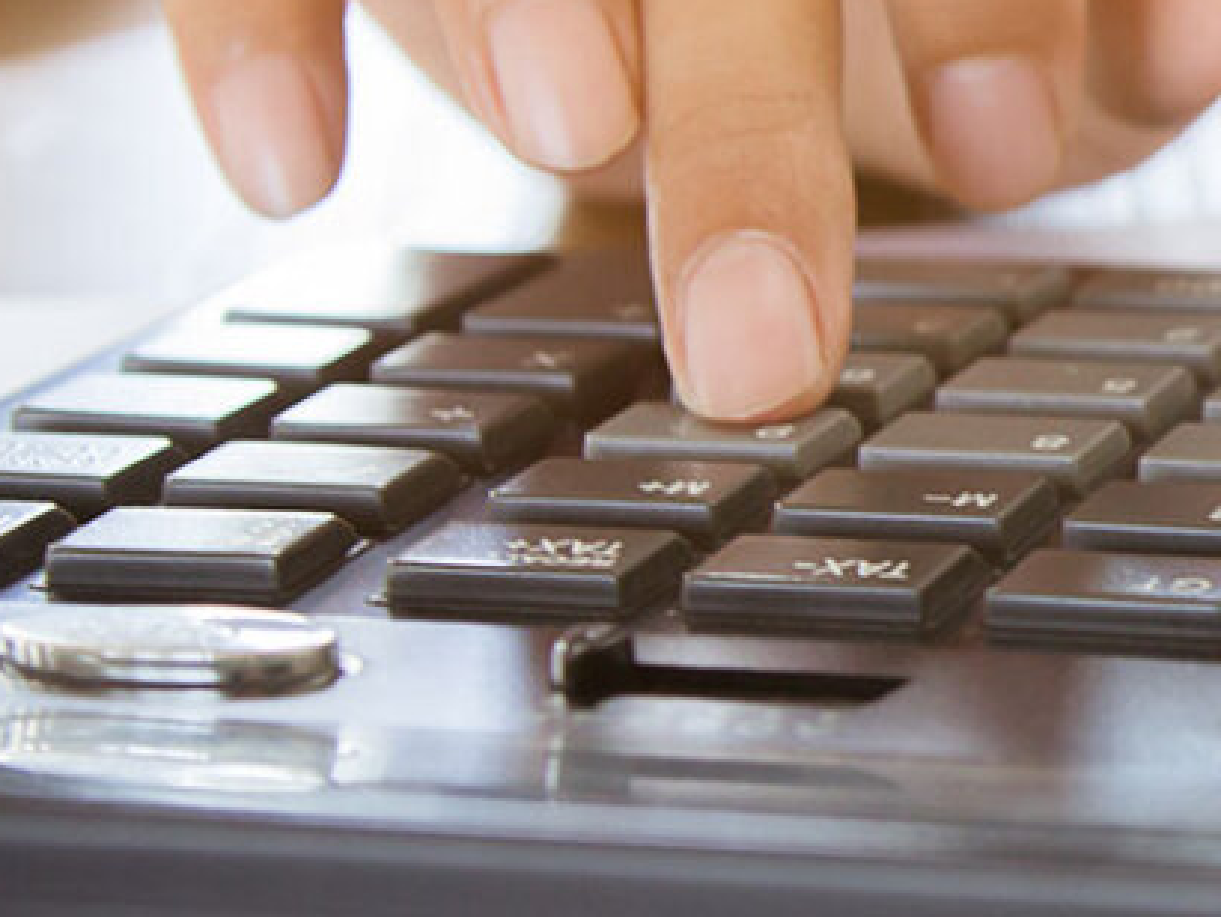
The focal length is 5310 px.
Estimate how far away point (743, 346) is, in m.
0.42
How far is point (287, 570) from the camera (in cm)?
38.4
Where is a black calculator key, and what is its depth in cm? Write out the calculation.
Pixel: (376, 287)
Edges: (221, 302), (534, 272)
Apparent span = √((534 − 221)² + (302 − 272)²) = 314 px
Real span ≈ 2.7 cm
Depth = focal length × real span ÷ apparent span = 5310 × 2.7 ÷ 314 = 45.7 cm
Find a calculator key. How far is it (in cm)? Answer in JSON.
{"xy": [171, 650], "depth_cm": 36.2}
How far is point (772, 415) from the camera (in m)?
0.42
